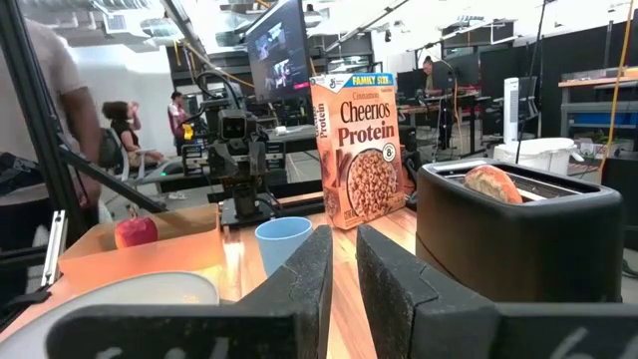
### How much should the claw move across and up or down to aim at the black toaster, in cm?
right 17.5 and down 9.6

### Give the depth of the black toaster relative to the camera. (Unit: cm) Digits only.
27.3

